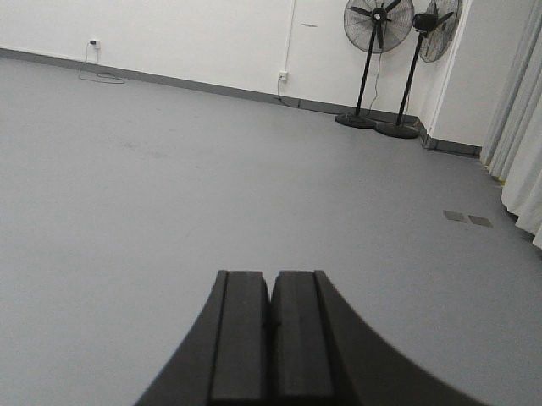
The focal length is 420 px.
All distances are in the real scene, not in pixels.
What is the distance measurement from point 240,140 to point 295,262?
5.156 feet

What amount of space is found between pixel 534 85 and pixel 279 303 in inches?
122.41

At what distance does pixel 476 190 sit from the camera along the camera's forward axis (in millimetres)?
2764

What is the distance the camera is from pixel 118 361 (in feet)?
3.934

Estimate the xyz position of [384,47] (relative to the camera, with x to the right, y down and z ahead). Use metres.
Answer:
(1.063, -1.298, 3.865)

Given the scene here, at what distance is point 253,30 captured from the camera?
4118mm

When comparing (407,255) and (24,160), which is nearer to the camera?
(407,255)

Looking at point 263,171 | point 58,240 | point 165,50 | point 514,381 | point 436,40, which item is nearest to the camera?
point 514,381

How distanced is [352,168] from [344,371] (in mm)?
2847

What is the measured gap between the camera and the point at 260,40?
4.145 meters

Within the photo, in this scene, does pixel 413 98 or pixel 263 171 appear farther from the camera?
pixel 413 98

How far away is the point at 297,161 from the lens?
2875mm

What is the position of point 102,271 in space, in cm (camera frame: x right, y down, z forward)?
(-61.3, 30.9, 155.0)

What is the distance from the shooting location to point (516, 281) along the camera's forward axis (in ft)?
6.004

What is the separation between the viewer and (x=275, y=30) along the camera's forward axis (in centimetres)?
407.9

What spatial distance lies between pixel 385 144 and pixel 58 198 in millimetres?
2521

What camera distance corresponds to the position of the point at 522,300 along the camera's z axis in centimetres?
170.5

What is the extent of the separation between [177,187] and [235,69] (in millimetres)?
2374

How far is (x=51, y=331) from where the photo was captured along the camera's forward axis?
1267 millimetres

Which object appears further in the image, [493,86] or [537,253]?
[493,86]

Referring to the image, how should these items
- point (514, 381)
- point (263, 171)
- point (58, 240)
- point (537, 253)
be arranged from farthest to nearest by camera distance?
point (263, 171)
point (537, 253)
point (58, 240)
point (514, 381)

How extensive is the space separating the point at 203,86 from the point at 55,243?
3.060 m

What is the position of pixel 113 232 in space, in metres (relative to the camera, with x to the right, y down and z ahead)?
(-0.667, 0.188, 1.795)
